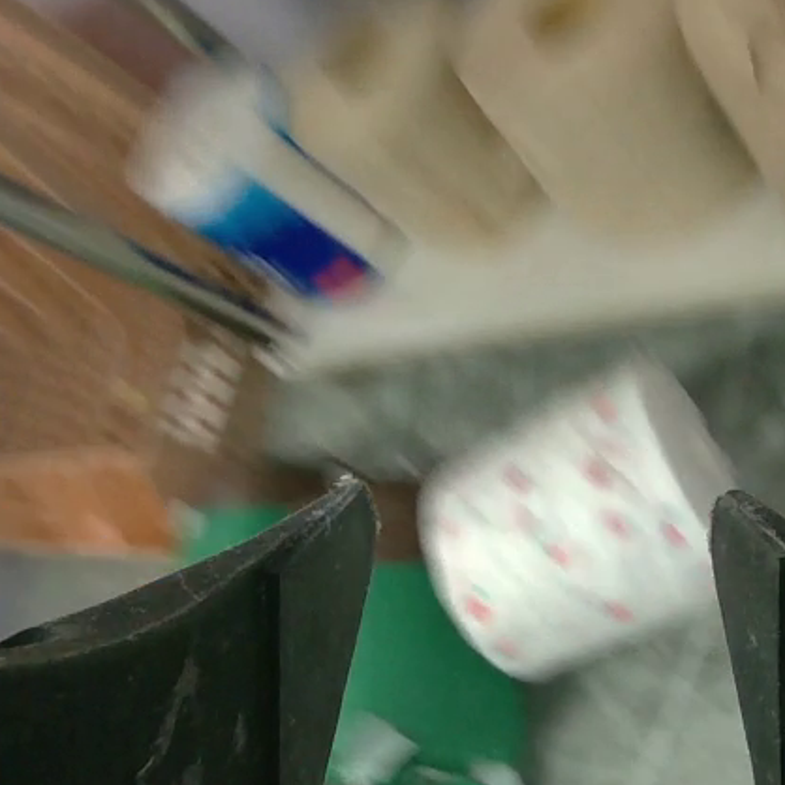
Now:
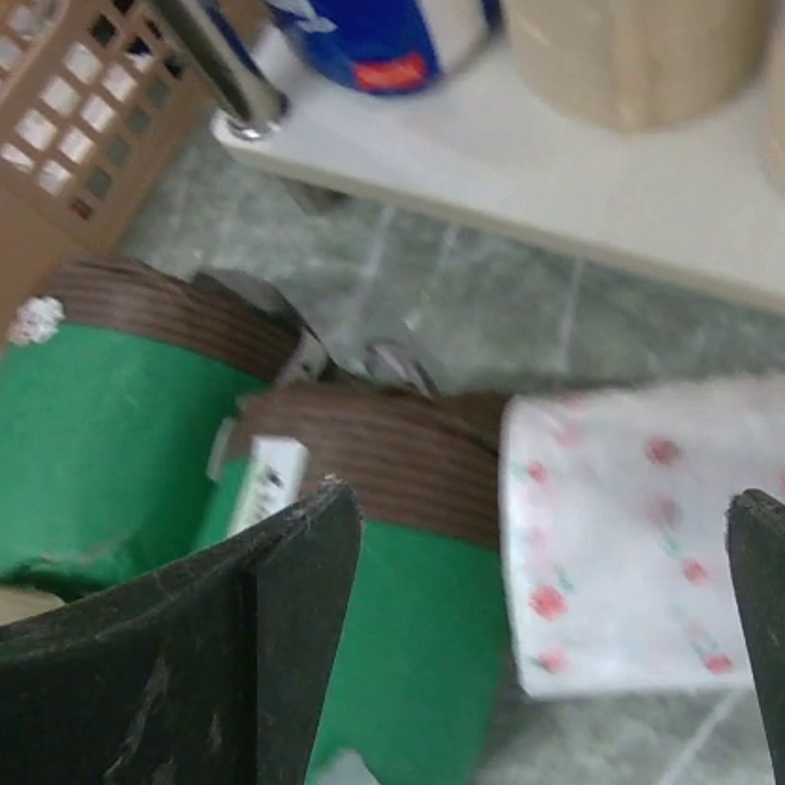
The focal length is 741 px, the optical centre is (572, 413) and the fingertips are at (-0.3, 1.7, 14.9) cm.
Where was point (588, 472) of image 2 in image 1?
[475, 512]
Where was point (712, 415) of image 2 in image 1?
[544, 439]
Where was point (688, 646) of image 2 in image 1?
[588, 610]
